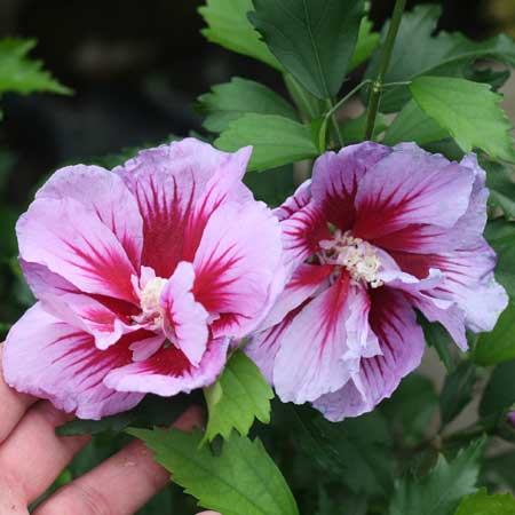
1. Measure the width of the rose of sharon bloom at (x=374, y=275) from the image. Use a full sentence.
From the image, the width of the rose of sharon bloom at (x=374, y=275) is estimated at 0.094 m.
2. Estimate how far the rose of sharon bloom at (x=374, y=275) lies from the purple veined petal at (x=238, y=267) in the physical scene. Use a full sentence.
The segment joining the purple veined petal at (x=238, y=267) and the rose of sharon bloom at (x=374, y=275) has a length of 0.048 m.
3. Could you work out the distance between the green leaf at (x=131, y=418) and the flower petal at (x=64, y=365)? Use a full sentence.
The straight-line distance between the green leaf at (x=131, y=418) and the flower petal at (x=64, y=365) is 0.031 m.
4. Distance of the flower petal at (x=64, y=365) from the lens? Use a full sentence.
The distance between the lens and the flower petal at (x=64, y=365) is 0.453 m.
